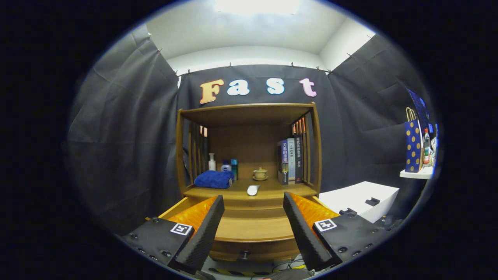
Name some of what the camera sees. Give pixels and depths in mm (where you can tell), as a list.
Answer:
- folded blue towel (214,179)
- countertop (272,189): 513 mm
- dotted bag (413,146)
- white box (360,200)
- small ceramic lidded cup (259,174): 683 mm
- white spoon (252,189): 477 mm

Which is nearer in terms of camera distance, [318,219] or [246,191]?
[318,219]

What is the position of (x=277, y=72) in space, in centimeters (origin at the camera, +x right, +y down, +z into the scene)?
(34.1, -109.9, 138.1)

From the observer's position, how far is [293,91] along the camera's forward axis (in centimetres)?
131.3

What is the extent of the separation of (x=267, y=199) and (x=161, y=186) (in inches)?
41.98

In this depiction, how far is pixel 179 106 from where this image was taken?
1.357 m

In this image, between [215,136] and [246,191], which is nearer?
[246,191]

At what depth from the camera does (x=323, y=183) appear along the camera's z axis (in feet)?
3.738

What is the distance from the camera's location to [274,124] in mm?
758

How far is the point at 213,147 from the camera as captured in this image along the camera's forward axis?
0.789 metres

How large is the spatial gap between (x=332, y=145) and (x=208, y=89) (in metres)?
1.653

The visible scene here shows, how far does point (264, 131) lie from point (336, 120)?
40.76 inches

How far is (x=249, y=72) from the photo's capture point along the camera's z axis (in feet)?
4.626

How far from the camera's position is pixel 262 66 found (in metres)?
1.419

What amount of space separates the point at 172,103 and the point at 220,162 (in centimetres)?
118.8

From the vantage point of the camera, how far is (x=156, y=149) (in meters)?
0.957

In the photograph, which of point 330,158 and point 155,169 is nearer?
point 155,169

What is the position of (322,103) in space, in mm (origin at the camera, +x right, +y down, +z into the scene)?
(826, -565, 1265)
